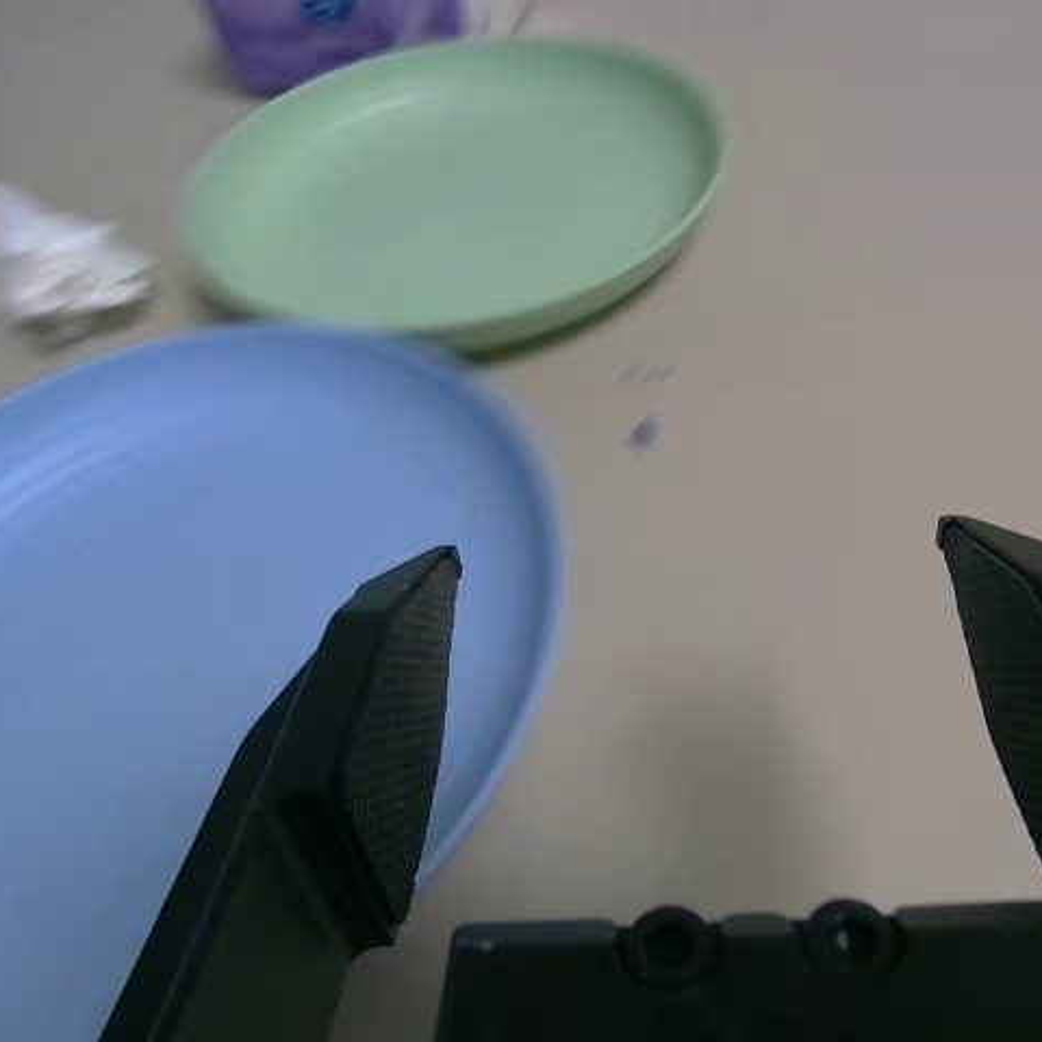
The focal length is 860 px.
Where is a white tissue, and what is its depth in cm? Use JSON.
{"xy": [61, 272], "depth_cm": 28.3}
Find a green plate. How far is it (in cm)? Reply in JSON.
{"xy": [469, 196], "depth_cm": 32.7}
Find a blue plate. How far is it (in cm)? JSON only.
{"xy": [172, 509], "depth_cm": 24.5}
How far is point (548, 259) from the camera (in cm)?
30.2
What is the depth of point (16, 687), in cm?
21.2
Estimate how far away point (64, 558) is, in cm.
23.5
